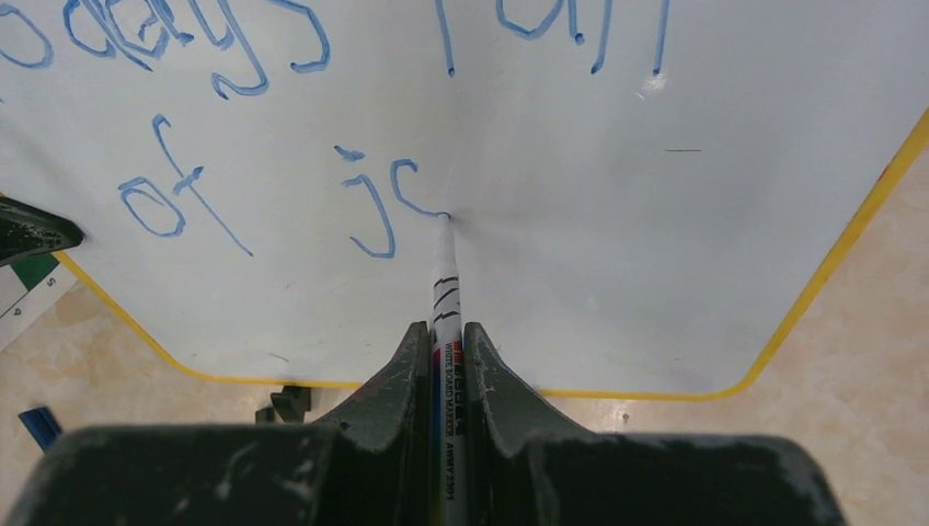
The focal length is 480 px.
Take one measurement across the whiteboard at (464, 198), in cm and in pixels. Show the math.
True span ≈ 32.9 cm
Edge pixels: (18, 198), (864, 198)
Span in pixels = 864 - 18 = 846 px
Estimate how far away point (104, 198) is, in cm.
19.7
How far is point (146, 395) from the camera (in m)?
0.343
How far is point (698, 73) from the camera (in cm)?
13.3
